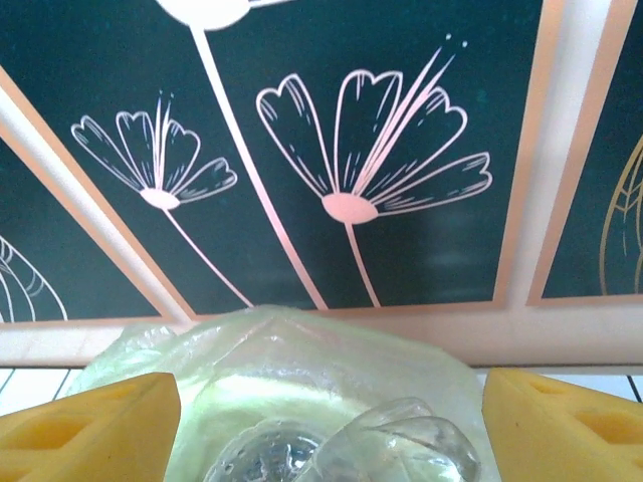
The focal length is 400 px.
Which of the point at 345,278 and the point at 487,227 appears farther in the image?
the point at 345,278

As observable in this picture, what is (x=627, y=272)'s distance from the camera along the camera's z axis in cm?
32.6

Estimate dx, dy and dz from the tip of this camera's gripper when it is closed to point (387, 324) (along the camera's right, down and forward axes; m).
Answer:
(0.067, 0.049, 0.323)

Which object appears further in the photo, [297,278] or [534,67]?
[297,278]

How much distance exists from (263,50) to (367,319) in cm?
28.0

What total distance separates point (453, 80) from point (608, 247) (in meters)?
0.20

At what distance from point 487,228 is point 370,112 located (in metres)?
0.14

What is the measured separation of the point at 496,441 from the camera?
0.09 meters

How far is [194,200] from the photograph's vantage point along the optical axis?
0.31m

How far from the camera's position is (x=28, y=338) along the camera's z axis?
0.52m

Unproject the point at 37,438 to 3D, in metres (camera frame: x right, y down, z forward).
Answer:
(-0.050, 0.034, 0.069)

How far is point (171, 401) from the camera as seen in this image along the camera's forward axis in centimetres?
9.0

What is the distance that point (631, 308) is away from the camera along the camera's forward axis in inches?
14.19

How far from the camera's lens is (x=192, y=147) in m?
0.27

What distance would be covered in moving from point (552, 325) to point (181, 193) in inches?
14.59

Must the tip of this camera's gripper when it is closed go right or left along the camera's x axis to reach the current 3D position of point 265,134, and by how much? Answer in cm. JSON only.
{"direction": "left", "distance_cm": 3.9}

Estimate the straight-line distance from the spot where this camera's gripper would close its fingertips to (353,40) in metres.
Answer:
0.19

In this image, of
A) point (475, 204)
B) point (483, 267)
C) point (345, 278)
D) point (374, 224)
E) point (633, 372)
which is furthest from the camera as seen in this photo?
point (633, 372)

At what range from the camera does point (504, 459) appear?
84 millimetres

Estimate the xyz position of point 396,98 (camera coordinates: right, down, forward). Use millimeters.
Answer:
(45, -87, 235)

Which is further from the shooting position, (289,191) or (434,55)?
(289,191)

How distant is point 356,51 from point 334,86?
2.4cm

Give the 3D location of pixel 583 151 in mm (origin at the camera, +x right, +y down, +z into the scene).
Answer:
(166, -60, 249)

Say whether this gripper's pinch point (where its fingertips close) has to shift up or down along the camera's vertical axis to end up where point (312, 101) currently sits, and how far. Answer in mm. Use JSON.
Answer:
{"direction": "up", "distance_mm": 122}

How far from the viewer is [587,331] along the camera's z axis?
1.297 feet

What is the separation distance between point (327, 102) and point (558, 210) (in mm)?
184

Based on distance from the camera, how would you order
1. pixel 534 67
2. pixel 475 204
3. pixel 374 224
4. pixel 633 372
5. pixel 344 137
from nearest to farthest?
pixel 534 67
pixel 344 137
pixel 475 204
pixel 374 224
pixel 633 372
